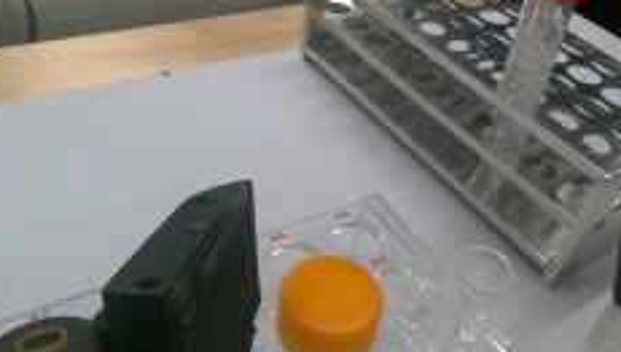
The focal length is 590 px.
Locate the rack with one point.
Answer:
(401, 280)

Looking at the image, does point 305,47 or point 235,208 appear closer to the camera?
point 235,208

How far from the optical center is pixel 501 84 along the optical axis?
28.4 centimetres

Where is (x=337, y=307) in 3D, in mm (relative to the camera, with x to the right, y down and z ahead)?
(5, 25, 111)

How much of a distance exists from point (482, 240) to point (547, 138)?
71 mm

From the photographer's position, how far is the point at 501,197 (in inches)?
11.65

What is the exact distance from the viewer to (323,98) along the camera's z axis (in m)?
0.394

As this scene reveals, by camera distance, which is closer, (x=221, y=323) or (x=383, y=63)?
(x=221, y=323)

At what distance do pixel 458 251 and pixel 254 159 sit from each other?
0.125 meters

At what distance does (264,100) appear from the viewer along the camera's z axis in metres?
0.385

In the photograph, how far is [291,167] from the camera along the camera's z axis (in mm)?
335

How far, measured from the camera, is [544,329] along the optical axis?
0.853 ft

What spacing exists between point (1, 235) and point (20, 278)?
0.029m

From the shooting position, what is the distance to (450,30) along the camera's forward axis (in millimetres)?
325

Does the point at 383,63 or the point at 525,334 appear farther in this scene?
the point at 383,63

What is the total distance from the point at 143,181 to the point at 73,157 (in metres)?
0.042

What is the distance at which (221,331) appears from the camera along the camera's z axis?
0.279 feet

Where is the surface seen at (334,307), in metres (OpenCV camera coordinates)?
(0.005, 0.025, 0.111)
